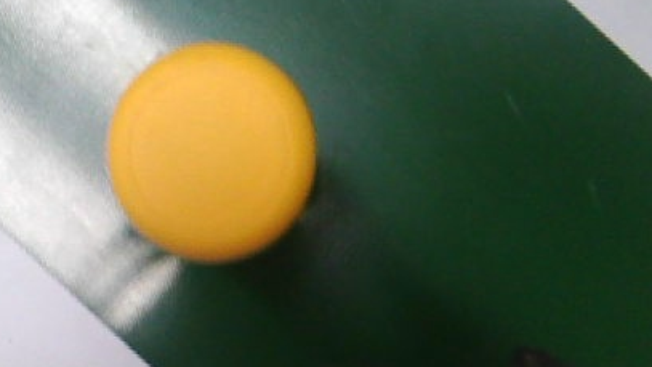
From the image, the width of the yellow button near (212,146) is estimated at 3 centimetres.
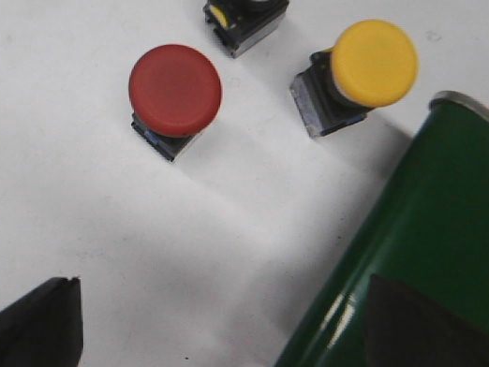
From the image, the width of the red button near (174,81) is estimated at 4 centimetres.
